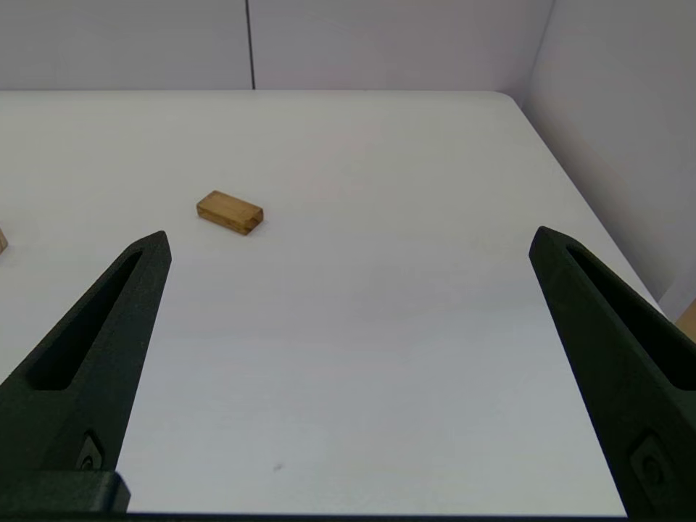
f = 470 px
Input: Tell me the distance from the viewpoint to pixel (270, 472). Report lengths in cm. No need to be exact. Tell me briefly.
Output: About 27 cm.
Input: Tell me the distance from the viewpoint to pixel (228, 83). Report lengths in cm. No need to be exact. Tell me briefly.
Output: About 67 cm.
Input: Tell me the distance from the viewpoint to pixel (684, 300). Report lengths in cm. No need to be exact. Tell me briefly.
Output: About 44 cm.
Input: Tell me the distance from the viewpoint to pixel (283, 38). Report lengths in cm. No need to be exact. Tell me briefly.
Output: About 63 cm.
Input: Tell me the distance from the viewpoint to pixel (564, 427). Report lengths in cm. No need to be exact. Tell me briefly.
Output: About 31 cm.
Input: Tell me the distance from the viewpoint to pixel (351, 198). Report lengths in cm. No need to be exact. Tell me briefly.
Output: About 48 cm.
Input: What depth does the camera see pixel (53, 228) at (cm)? No need to be exact. Tell me briefly.
Output: Its depth is about 42 cm.
Input: Q: distance between pixel (684, 300) and pixel (53, 228) (cm)? No need to be exact. Tell me briefly.
Output: The distance is about 58 cm.
